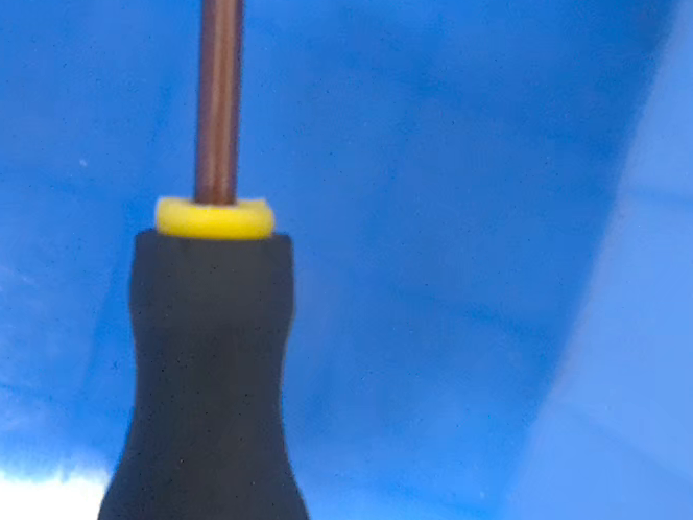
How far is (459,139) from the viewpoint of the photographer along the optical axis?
0.13m

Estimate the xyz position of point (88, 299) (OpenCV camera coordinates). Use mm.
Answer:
(-45, 7, 118)

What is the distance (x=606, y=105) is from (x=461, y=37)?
0.03m

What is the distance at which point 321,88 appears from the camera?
12.1 cm

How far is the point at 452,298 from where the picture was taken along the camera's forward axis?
137 mm

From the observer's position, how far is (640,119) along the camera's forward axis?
13.9cm

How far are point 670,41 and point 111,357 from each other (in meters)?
0.11

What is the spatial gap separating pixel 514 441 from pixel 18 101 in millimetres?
109

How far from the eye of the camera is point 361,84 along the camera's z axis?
12.3cm

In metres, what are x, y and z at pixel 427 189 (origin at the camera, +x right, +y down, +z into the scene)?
(0.013, -0.012, 0.131)

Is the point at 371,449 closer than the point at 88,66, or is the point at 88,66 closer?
the point at 88,66

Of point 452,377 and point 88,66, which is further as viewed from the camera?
point 452,377

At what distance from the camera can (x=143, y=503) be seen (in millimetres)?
70

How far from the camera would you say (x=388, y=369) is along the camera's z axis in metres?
0.14

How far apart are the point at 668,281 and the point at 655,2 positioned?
0.05m

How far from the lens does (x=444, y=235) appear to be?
134mm

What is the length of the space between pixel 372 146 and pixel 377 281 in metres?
0.02

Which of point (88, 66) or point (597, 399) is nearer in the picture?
point (88, 66)

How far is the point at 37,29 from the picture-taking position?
0.344 ft

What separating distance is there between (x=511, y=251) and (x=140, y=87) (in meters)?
0.07

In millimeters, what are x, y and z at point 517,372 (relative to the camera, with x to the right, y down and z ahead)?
(30, 19, 144)
